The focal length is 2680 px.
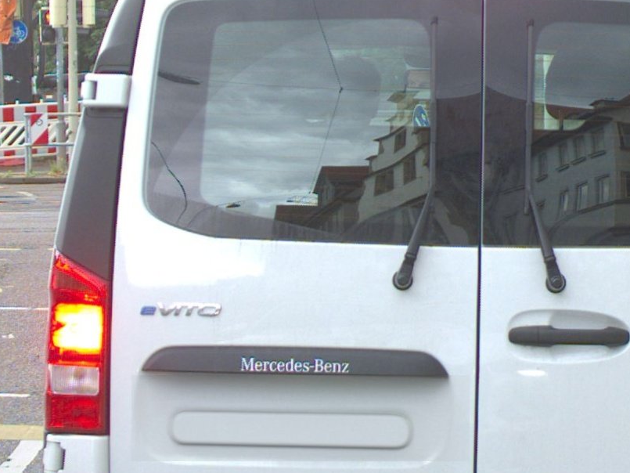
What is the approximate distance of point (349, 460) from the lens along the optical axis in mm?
5399

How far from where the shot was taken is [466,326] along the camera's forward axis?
5.42m

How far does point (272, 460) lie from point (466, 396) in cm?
41

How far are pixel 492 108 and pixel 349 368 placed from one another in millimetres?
597

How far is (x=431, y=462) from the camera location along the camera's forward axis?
17.9ft

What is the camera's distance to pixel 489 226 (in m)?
5.40

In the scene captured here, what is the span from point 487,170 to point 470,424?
1.69 feet

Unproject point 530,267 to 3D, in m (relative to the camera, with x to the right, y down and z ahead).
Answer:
(0.44, 0.06, 5.43)

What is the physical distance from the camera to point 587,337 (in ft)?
17.7

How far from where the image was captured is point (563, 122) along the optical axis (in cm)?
546

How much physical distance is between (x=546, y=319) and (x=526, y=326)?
0.05 m

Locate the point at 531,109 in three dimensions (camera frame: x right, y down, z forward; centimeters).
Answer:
(44, -26, 540)

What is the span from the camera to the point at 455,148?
216 inches

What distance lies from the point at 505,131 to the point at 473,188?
13 centimetres

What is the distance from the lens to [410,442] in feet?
18.0

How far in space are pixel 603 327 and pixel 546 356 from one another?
0.14 meters

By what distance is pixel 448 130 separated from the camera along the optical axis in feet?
17.6

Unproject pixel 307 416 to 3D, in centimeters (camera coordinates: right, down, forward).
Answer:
(-1, 36, 546)
